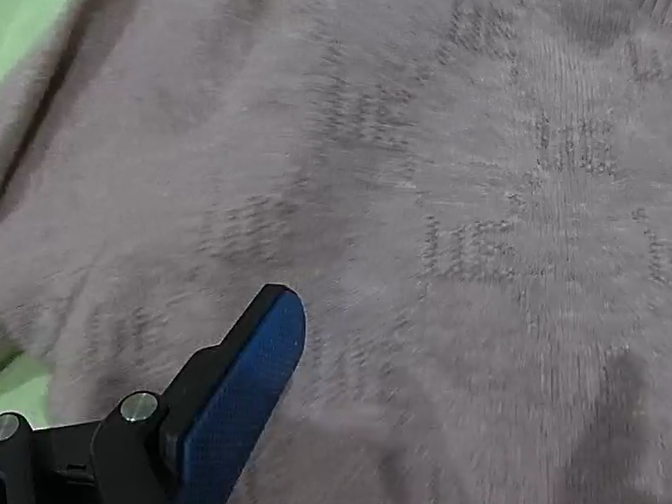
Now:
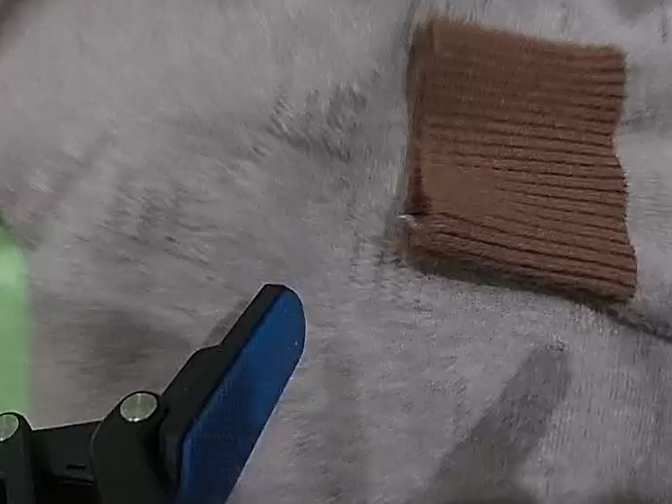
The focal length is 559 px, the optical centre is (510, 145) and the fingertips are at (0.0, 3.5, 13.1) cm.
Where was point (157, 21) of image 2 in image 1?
[124, 165]
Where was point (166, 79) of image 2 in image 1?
[136, 216]
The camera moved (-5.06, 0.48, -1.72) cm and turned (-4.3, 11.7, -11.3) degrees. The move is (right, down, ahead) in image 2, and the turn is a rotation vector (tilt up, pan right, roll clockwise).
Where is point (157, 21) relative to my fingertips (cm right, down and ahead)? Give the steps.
Match in image 1: (124, 165)
Lens distortion: too large to triangulate
Depth by eye ≈ 14.3 cm
Right of the camera ≈ -10.8 cm
Down from the camera ≈ -3.8 cm
From the fingertips = (right, down, depth) − fingertips = (-10.8, -3.8, 14.3) − (0.0, 3.5, 13.1) = (-10.8, -7.3, 1.2) cm
Is that point where the fingertips would close? no
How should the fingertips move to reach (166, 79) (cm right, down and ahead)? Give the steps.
Match in image 1: (136, 216)
Lens distortion: too large to triangulate
Depth by eye ≈ 13.9 cm
Right of the camera ≈ -10.0 cm
Down from the camera ≈ -1.9 cm
From the fingertips = (right, down, depth) − fingertips = (-10.0, -1.9, 13.9) − (0.0, 3.5, 13.1) = (-10.0, -5.4, 0.8) cm
Is that point where the fingertips would close? no
